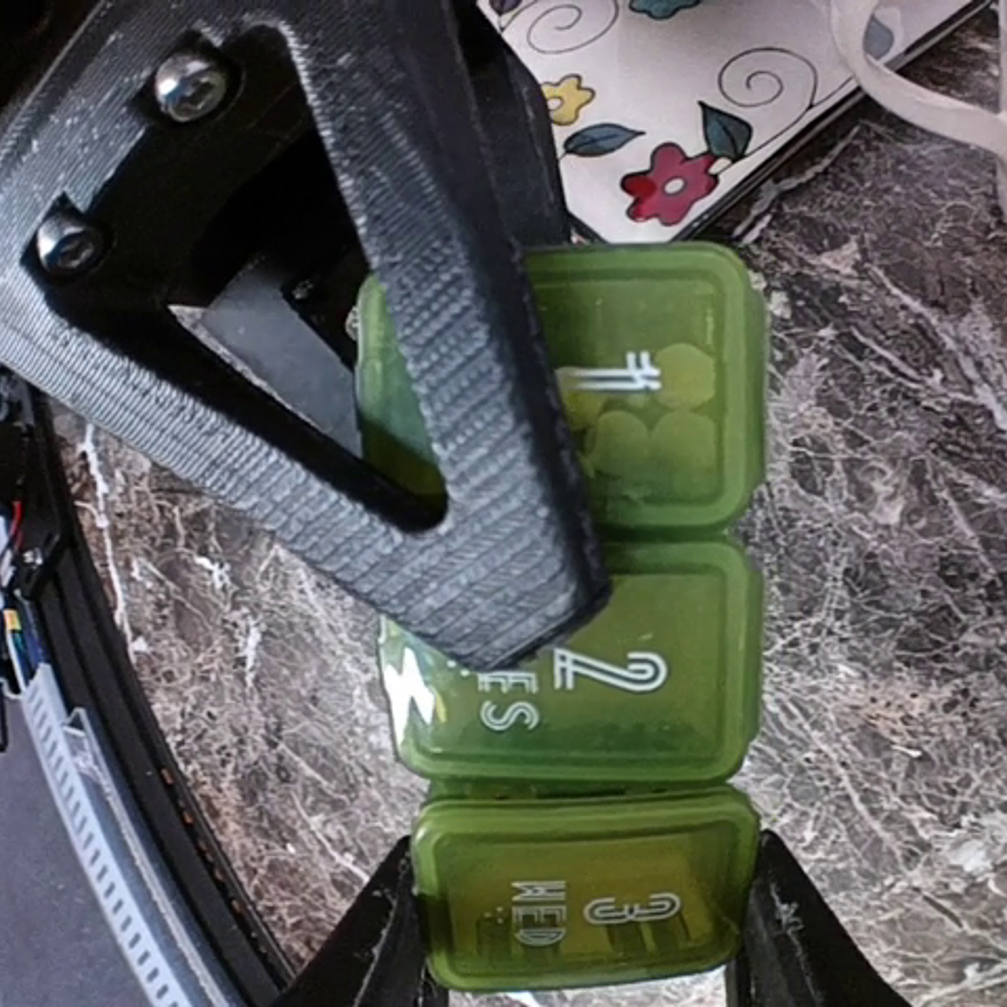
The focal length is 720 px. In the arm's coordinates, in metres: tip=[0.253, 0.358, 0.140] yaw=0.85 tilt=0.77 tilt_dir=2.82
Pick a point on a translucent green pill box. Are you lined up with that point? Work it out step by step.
Translucent green pill box: at (546, 892)
Spot straight below the gripper: (587, 869)
Gap right in the picture ≈ 0.002 m
Gap up in the picture ≈ 0.002 m
Picture right, in the arm's axes = (cos(yaw), sin(yaw)) = (cos(0.85), sin(0.85)) = (0.660, 0.751)
Picture up, in the arm's axes = (-sin(yaw), cos(yaw)) = (-0.751, 0.660)
Move = gap right × picture right + gap up × picture up = 0.002 × (0.660, 0.751) + 0.002 × (-0.751, 0.660) = (0.000, 0.003) m
Target = tip + move = (0.253, 0.358) + (0.000, 0.003) = (0.253, 0.361) m
Length of the move = √(0.000² + 0.003²) = 0.003 m
Lined up (within 0.02 m)? 0.003 < 0.02, so yes
